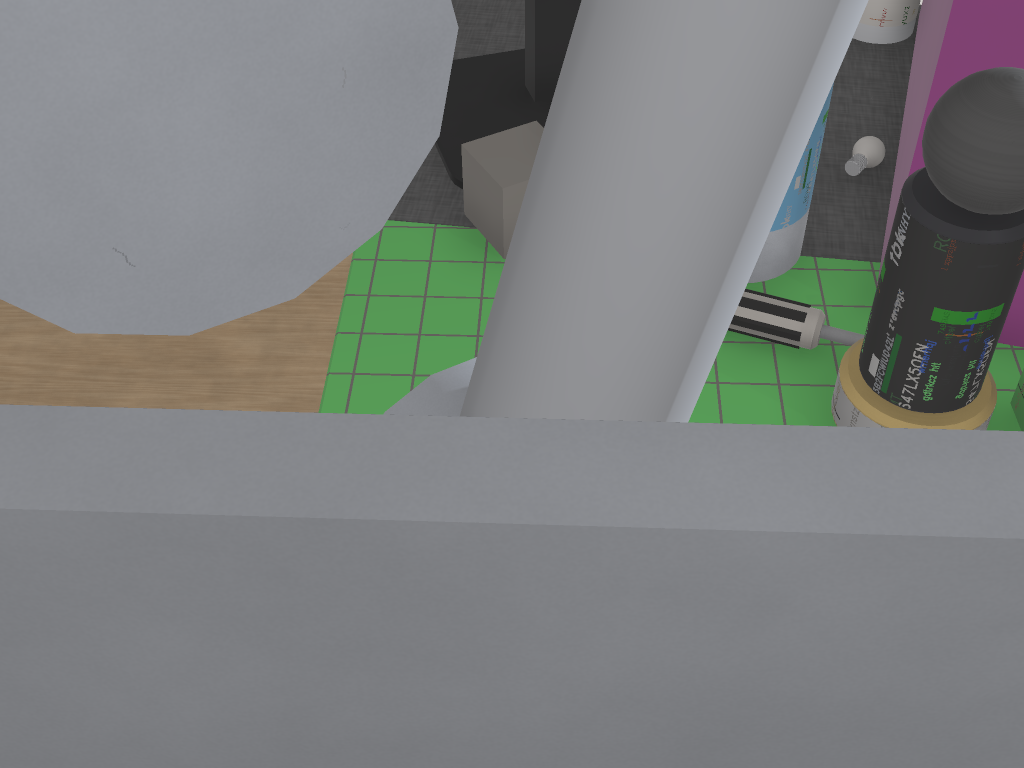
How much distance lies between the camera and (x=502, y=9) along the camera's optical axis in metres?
1.061

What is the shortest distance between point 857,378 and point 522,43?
0.466 metres

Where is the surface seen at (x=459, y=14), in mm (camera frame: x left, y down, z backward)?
(44, -311, -1055)

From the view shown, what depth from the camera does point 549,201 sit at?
387 millimetres

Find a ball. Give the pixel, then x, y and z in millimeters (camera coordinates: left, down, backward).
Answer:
(979, 142), at (-206, -106, -551)

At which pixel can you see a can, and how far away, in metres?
[940, 300], 0.614 metres

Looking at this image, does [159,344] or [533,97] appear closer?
[533,97]

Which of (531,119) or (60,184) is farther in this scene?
(531,119)

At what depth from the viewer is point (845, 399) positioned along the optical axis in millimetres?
689

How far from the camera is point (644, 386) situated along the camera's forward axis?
40.4 centimetres

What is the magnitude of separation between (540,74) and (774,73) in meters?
0.599

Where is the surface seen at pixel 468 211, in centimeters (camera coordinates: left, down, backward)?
(2.9, -11.7, -84.8)

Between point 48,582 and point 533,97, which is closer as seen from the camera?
point 48,582

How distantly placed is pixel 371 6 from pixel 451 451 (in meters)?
0.092

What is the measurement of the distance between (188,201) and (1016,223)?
466mm

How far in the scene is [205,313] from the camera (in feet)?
0.822

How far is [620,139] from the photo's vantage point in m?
0.361

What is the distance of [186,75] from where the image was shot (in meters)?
0.217

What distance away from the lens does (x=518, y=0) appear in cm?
107.2
